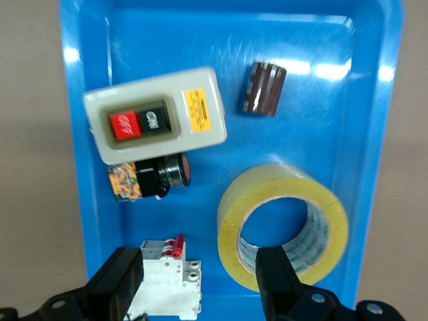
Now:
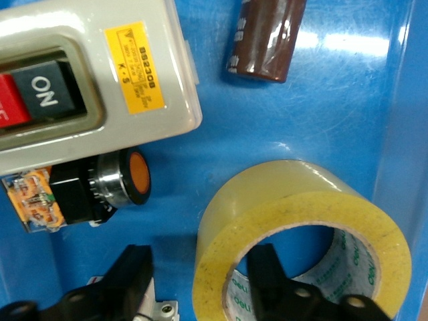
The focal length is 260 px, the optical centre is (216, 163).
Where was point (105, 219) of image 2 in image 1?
[164, 195]
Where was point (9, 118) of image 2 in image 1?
[132, 133]
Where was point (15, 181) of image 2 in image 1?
[114, 169]
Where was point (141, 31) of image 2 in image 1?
[202, 92]
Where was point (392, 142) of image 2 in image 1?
[342, 153]
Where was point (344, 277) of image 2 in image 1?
[312, 239]
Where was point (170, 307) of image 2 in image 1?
[196, 263]
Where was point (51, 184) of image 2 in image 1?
[136, 171]
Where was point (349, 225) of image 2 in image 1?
[310, 198]
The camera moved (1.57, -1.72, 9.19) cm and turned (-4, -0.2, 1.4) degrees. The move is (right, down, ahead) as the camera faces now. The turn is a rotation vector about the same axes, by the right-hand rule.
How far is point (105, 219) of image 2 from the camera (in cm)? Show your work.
Match in image 1: (164, 195)
Lens distortion: small
Corrected for the turn = (164, 195) rotated by (4, 0.2, -1.4) degrees = (166, 178)
Parallax in x = 166 - 105 = 61 px
Pixels from centre = 166 - 216 = -50 px
Depth = (focal length * move right - pixels from centre * move ahead) / parallax = (260 * 1.57 - (-50) * 9.19) / 61 = (408.2 - (-459.5)) / 61 = 867.7 / 61 = 14.2 cm
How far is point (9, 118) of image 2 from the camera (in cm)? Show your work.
Match in image 1: (132, 133)
Lens distortion: small
Corrected for the turn = (132, 133) rotated by (4, 0.2, -1.4) degrees = (131, 117)
Parallax in x = 131 - 9 = 122 px
Pixels from centre = 131 - 216 = -85 px
Depth = (focal length * move right - pixels from centre * move ahead) / parallax = (260 * 1.57 - (-85) * 9.19) / 122 = (408.2 - (-781.15)) / 122 = 1189.35 / 122 = 9.7 cm
